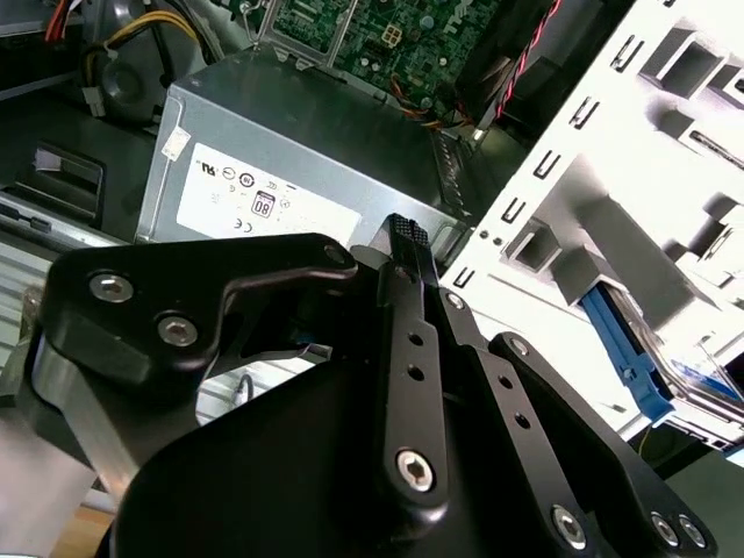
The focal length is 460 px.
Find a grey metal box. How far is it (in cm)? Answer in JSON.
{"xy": [310, 144], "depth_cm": 19.9}
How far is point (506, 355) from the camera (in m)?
0.115
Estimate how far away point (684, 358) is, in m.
0.317
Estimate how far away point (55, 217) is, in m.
0.209
